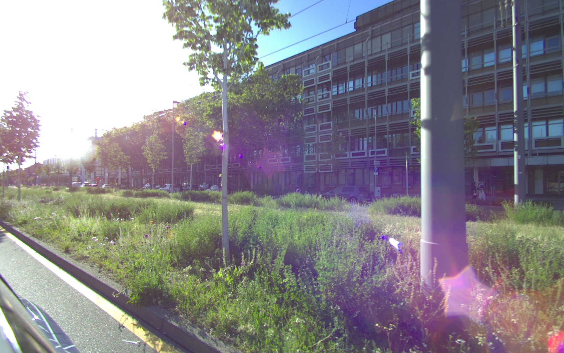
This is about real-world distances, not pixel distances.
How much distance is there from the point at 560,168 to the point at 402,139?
45.8ft

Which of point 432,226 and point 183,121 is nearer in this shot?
point 432,226

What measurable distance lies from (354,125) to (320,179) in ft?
28.4

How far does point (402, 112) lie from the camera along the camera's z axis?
34191 mm

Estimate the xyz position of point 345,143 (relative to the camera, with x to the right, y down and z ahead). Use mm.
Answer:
(9108, -4104, 39332)

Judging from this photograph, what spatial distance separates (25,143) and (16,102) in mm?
2291

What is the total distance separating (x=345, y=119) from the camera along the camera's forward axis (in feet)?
129

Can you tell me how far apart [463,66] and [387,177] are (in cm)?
3463

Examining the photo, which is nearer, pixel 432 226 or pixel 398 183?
pixel 432 226

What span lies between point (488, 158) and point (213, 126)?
94.7 feet

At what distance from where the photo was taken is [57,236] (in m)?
7.28

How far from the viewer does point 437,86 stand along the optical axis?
2551 millimetres

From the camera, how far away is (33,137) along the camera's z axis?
1627 centimetres

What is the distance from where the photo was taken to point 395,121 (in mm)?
33540

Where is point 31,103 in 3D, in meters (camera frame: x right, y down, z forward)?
(-14.01, -4.00, 16.67)

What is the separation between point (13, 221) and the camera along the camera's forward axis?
31.9ft

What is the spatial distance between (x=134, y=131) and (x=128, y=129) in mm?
4638

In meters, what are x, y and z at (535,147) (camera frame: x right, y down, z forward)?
(23.85, -2.48, 27.12)

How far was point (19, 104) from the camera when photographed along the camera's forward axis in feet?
53.6

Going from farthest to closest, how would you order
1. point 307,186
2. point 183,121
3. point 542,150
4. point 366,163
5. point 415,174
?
point 183,121
point 307,186
point 366,163
point 415,174
point 542,150

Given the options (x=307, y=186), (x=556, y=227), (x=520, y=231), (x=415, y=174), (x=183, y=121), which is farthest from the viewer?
(x=183, y=121)

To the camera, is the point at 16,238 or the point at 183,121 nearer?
the point at 16,238

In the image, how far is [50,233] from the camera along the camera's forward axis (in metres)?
7.69
